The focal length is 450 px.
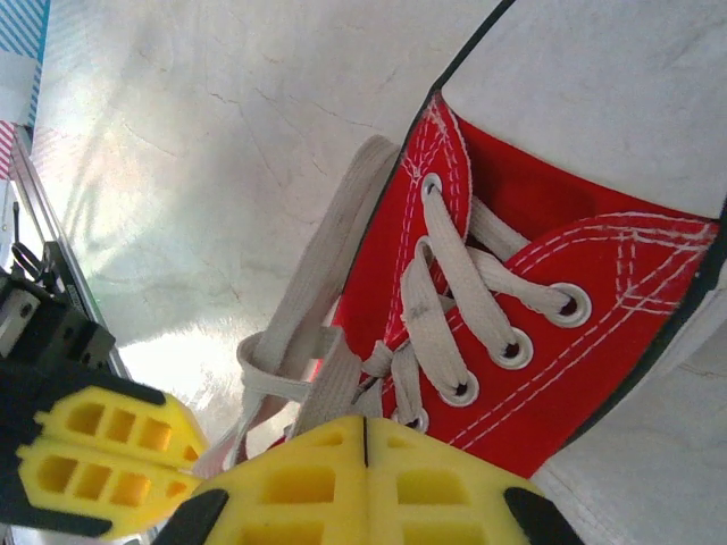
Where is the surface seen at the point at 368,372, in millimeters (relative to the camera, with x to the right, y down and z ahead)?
(3, 26, 116)

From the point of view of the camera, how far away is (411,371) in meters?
0.108

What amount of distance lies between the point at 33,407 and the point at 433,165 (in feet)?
0.499

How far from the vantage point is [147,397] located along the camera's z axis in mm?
165

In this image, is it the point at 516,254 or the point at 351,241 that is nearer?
the point at 516,254

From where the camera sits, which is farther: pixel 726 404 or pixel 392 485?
pixel 726 404

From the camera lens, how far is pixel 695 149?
0.242 ft

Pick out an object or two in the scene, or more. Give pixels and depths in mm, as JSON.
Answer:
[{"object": "sneaker", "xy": [533, 284], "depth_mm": 94}]

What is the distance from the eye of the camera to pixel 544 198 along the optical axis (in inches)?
3.72

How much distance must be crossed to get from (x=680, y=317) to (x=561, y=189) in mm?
32

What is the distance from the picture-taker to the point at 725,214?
73 millimetres

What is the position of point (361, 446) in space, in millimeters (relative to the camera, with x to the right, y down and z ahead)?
(1, 30, 77)

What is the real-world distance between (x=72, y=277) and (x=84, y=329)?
10.91 inches

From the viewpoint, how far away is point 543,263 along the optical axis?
93mm

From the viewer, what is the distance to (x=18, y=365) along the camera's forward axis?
0.152 m

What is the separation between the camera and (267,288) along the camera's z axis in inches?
8.85

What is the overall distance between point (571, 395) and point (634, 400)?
0.037m

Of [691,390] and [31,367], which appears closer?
[691,390]
